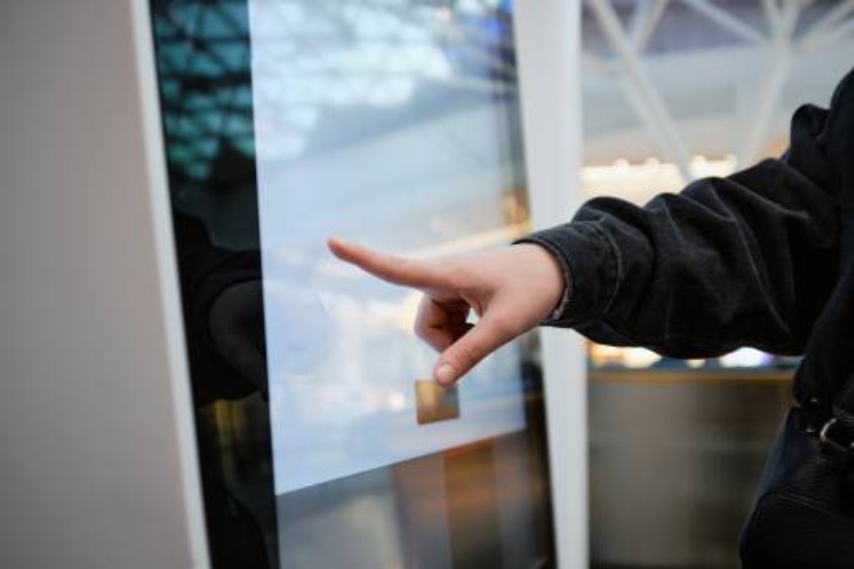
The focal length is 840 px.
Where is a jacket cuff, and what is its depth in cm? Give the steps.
Position in the image: (580, 270)
Edge pixels: (573, 221), (588, 320)
Size in the image = √((588 − 573)² + (320 − 221)²) = 100 px
Physical size ≈ 8.0 cm
Distance from the camera = focal length × physical size / size in the image = 840 × 8.0 / 100 = 67.2 cm
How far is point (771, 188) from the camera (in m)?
0.771
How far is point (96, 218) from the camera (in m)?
0.785
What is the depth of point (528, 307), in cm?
64.1
